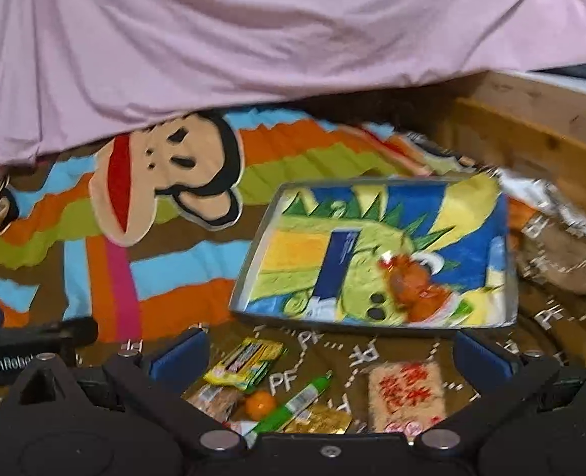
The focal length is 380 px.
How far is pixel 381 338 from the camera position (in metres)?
0.42

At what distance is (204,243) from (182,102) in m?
0.32

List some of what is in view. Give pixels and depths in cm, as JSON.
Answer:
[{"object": "dark blue bar", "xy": [339, 263], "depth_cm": 51.5}, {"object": "green tube", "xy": [294, 404], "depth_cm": 35.5}, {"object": "gold packet", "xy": [321, 420], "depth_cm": 34.8}, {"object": "metal tray", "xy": [251, 265], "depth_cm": 54.0}, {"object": "small orange ball", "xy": [259, 402], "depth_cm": 36.3}, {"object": "yellow packet", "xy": [246, 364], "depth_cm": 39.8}]

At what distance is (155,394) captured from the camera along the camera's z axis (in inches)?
2.79

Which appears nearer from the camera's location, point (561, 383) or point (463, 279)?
point (561, 383)

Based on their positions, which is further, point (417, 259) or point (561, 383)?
point (417, 259)

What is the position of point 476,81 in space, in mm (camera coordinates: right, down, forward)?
(360, -316, 641)

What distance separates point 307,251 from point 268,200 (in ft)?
0.41

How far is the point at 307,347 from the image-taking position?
0.44m

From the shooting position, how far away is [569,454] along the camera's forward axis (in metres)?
0.04

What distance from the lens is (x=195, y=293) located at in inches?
20.55

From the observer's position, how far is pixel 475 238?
0.48m

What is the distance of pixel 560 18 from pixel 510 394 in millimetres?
811

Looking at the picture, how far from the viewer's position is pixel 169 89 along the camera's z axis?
0.70 m

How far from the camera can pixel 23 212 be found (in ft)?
2.17

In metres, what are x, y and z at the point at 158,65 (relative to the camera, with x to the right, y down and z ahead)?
(-0.293, -0.361, 0.705)

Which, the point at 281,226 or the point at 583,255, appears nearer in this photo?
the point at 583,255

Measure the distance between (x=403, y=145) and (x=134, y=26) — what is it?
0.64m
